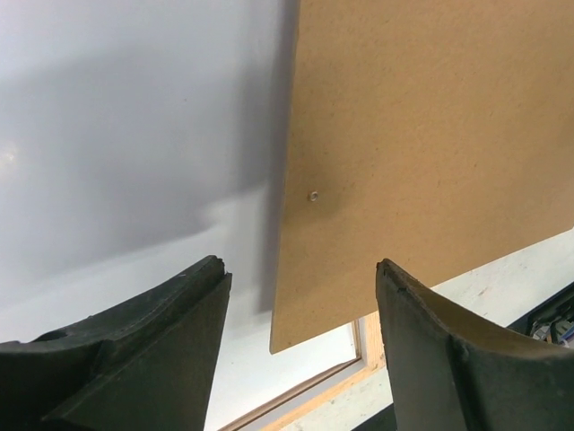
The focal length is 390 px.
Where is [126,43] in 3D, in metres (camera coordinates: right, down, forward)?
(-0.050, -0.054, 0.124)

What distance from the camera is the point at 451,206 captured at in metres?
0.22

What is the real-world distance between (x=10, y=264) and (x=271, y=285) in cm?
11.3

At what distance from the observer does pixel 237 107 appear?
0.15 metres

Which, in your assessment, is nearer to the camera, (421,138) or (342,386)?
(421,138)

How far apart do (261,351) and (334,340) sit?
0.05 meters

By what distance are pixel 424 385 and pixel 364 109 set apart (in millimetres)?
112

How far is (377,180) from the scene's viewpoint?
0.18 m

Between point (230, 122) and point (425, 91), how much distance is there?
0.09 metres

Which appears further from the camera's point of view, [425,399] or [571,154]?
[571,154]

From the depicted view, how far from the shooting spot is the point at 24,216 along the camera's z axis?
139mm

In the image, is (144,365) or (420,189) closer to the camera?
(144,365)

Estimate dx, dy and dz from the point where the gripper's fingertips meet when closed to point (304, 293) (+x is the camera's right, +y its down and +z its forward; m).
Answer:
(0.004, 0.021, 0.051)

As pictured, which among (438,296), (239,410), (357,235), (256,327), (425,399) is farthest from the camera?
(239,410)

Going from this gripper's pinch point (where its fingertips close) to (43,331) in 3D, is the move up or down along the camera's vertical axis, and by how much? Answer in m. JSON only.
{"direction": "down", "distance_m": 0.029}

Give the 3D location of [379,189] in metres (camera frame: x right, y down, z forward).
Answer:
(0.045, -0.013, 0.186)

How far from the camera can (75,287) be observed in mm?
161

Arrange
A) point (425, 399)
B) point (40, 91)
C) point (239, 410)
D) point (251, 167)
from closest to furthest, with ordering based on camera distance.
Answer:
point (425, 399) → point (40, 91) → point (251, 167) → point (239, 410)

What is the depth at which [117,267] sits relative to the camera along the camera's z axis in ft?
0.54

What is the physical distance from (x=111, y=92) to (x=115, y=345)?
0.09 m

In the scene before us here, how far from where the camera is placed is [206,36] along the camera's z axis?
0.435 feet

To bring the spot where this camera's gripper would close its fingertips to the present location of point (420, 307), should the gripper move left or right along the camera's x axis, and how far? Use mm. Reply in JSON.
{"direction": "right", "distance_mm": 27}

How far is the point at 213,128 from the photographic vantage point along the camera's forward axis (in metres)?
0.15

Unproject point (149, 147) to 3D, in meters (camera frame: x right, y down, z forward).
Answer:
(-0.050, -0.025, 0.145)

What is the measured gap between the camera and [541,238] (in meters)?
0.32

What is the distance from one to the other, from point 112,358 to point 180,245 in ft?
0.35

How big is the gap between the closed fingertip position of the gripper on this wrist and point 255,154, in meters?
0.05
